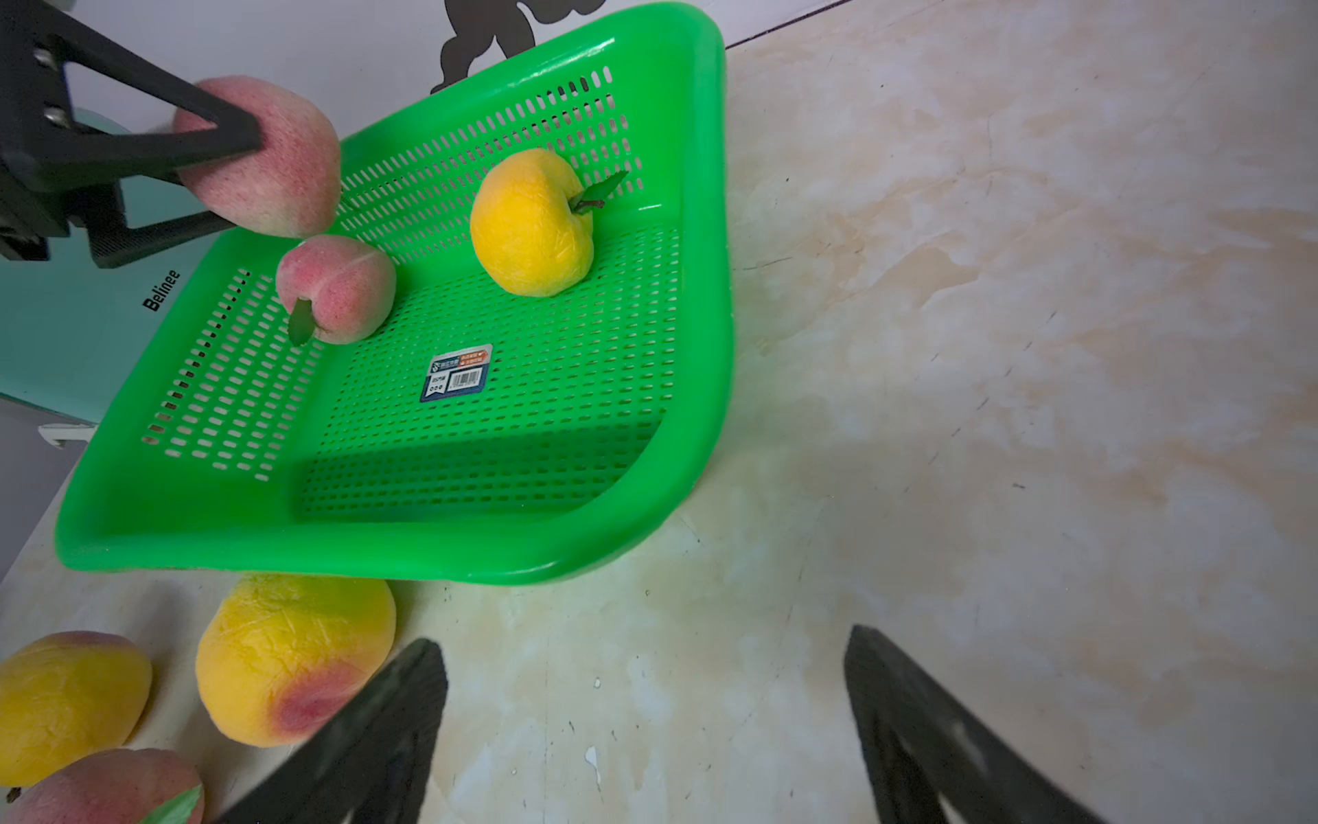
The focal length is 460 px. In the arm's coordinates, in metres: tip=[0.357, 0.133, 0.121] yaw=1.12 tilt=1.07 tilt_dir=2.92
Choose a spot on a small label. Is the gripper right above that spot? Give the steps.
Small label: at (456, 373)
Spot straight below the gripper: (753, 685)
Error right in the image ≈ -0.178 m
Error up in the image ≈ 0.173 m
Image right, in the arm's axes = (cos(yaw), sin(yaw)) = (cos(1.12), sin(1.12)) = (0.436, 0.900)
Image up, in the arm's axes = (-sin(yaw), cos(yaw)) = (-0.900, 0.436)
Move = error right × image right + error up × image up = -0.178 × (0.436, 0.900) + 0.173 × (-0.900, 0.436) = (-0.233, -0.085) m
Goal = tip + move = (0.357, 0.133) + (-0.233, -0.085) = (0.124, 0.048) m
Distance to move = √((-0.233)² + (-0.085)²) = 0.248 m
Lined up (within 0.02 m)? 0.248 ≥ 0.02, so no
